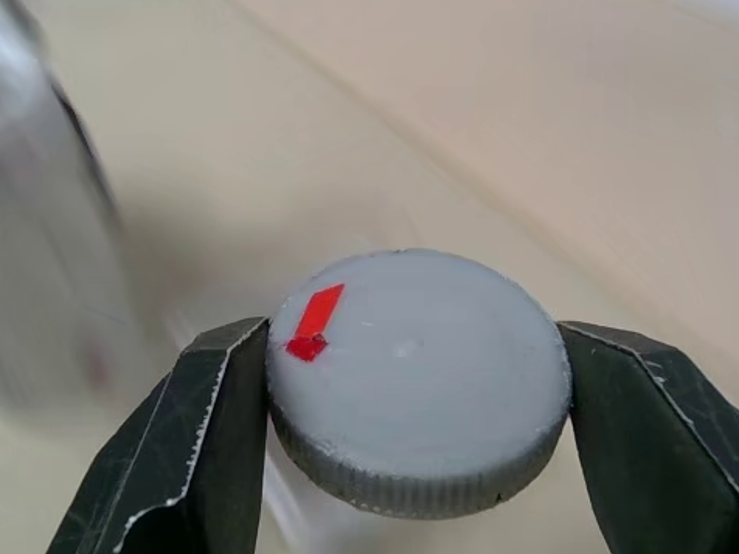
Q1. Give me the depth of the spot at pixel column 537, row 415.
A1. The depth is 8cm.

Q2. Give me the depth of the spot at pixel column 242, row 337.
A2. The depth is 9cm.

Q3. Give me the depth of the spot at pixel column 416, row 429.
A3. The depth is 8cm.

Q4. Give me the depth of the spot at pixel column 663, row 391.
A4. The depth is 7cm.

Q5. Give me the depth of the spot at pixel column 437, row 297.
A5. The depth is 10cm.

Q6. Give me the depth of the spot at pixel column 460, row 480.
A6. The depth is 8cm.

